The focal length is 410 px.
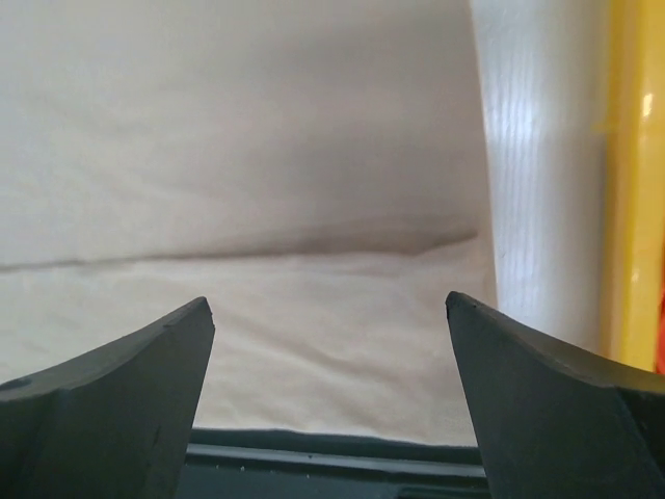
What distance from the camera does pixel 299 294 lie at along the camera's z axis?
0.244m

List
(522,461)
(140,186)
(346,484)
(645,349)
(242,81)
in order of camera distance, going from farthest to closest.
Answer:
(346,484) > (140,186) > (242,81) > (645,349) > (522,461)

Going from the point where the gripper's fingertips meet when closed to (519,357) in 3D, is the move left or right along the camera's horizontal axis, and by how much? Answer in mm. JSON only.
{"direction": "right", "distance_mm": 44}

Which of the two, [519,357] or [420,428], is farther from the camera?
[420,428]

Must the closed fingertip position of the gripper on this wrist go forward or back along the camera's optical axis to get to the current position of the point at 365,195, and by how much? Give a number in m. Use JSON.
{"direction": "forward", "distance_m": 0.068}

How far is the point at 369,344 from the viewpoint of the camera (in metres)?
0.244

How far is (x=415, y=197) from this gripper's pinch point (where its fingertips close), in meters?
0.090

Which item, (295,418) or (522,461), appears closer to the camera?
(522,461)

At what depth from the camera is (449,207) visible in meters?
0.209

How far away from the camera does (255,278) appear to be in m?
0.248

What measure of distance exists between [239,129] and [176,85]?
0.140ft

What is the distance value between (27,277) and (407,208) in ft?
0.897

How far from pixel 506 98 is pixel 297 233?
0.127 m

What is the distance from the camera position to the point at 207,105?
0.725 feet

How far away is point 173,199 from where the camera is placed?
243mm

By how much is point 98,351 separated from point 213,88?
16.7 cm

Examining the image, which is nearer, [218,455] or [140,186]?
[140,186]

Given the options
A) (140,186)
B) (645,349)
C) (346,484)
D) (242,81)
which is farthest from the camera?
(346,484)

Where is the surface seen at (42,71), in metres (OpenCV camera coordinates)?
(-0.171, -0.108, 0.236)

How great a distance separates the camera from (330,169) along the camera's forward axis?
0.217m

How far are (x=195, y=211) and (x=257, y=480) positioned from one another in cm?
21.0

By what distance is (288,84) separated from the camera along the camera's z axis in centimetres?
20.8

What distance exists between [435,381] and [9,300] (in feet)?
1.024

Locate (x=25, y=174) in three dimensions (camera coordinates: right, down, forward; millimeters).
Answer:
(-201, -53, 262)

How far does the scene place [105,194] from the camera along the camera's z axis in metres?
0.253

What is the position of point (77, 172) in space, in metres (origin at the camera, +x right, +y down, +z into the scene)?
(-0.161, -0.052, 0.253)

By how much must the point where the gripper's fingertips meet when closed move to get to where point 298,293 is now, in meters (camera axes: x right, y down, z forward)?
(-0.020, 0.006, 0.094)
